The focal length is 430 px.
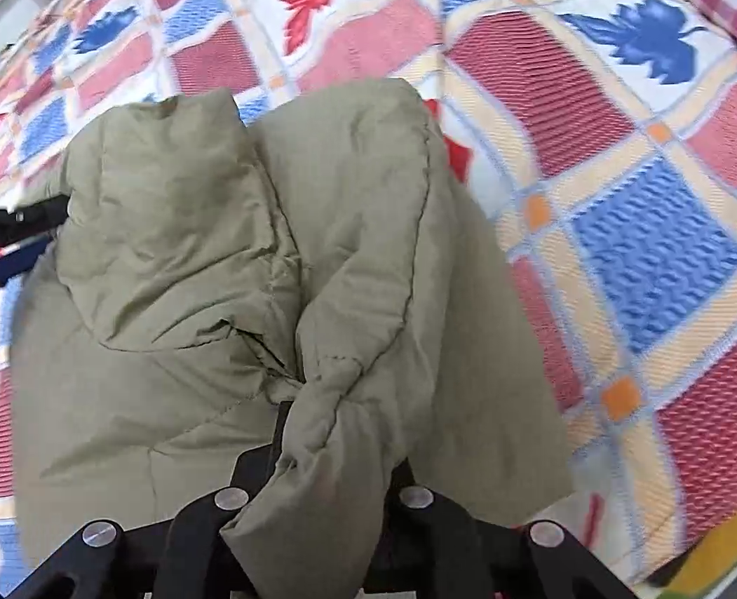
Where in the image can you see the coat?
(261, 250)

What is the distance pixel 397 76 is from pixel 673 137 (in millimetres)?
209

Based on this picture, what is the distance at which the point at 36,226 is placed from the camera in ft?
0.611

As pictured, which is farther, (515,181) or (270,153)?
(515,181)

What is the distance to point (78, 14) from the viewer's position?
56.9cm

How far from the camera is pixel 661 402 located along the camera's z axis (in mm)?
171

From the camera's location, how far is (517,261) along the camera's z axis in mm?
234

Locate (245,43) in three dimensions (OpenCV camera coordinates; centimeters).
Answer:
(-13.0, -29.1, 41.3)

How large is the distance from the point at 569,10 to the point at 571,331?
297 millimetres

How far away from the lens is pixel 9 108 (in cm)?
54.0

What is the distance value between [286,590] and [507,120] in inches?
10.87

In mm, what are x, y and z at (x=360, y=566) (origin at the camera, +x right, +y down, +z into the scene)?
(0, 53, 75)

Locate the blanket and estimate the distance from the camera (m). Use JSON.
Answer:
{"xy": [646, 109], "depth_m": 0.243}

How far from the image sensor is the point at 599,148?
9.53 inches

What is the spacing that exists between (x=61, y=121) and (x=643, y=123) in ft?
2.318

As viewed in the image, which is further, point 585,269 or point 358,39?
point 358,39

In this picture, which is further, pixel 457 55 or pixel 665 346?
pixel 457 55

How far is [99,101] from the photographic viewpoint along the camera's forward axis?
0.466 metres

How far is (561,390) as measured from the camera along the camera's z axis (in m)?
0.201
